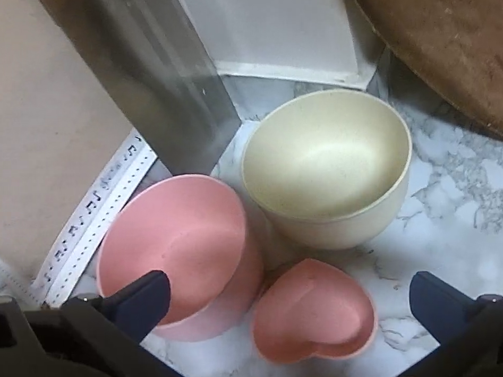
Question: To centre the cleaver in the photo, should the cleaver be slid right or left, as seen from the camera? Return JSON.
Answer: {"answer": "right"}

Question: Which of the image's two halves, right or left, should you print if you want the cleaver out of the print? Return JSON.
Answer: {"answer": "right"}

